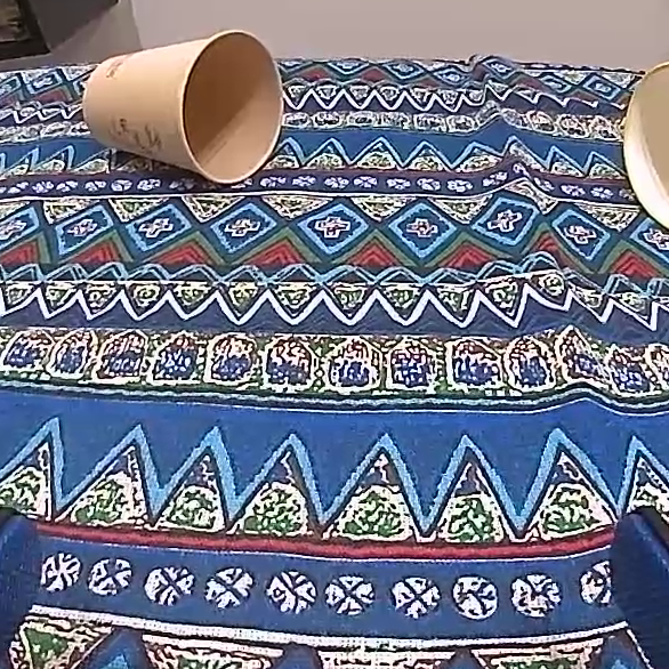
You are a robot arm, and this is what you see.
Relative to the camera, the brown paper cup at (238, 101) sits at a depth of 34.2 cm.
The length of the brown paper cup at (238, 101) is about 9.5 cm.
